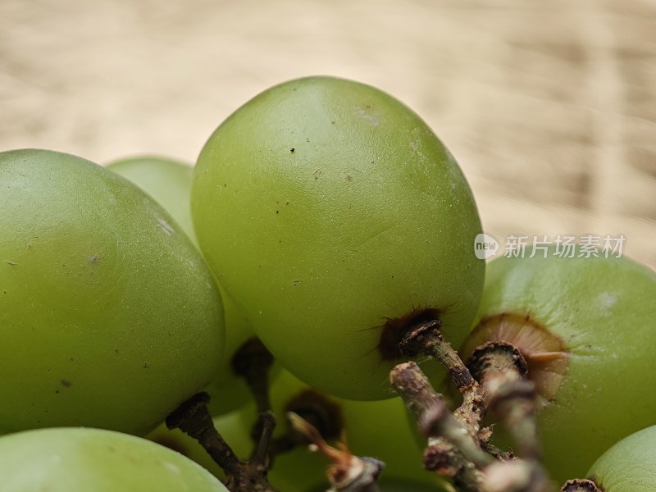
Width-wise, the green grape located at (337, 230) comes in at 21 mm.
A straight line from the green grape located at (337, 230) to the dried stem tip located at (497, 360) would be 15 mm long.
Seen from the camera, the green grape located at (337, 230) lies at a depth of 81 mm.
